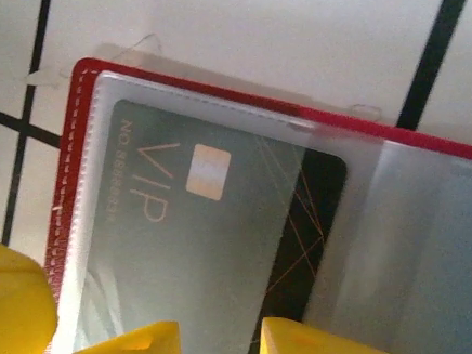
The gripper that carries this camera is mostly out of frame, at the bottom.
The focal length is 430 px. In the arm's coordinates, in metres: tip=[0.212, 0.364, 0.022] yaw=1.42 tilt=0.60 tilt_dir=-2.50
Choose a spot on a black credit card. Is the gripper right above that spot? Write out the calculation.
Black credit card: pixel (214, 213)
Going straight down, the gripper lands at: (233, 330)
Error right in the picture ≈ -0.004 m
Error up in the picture ≈ 0.028 m
Picture right, in the arm's axes = (cos(yaw), sin(yaw)) = (cos(1.42), sin(1.42)) = (0.150, 0.989)
Picture up, in the arm's axes = (-sin(yaw), cos(yaw)) = (-0.989, 0.150)
Move = error right × picture right + error up × picture up = -0.004 × (0.150, 0.989) + 0.028 × (-0.989, 0.150) = (-0.028, 0.000) m
Target = tip + move = (0.212, 0.364) + (-0.028, 0.000) = (0.184, 0.364) m
Distance to move = √((-0.028)² + 0.000²) = 0.028 m
Lined up (within 0.02 m)? 0.028 ≥ 0.02, so no
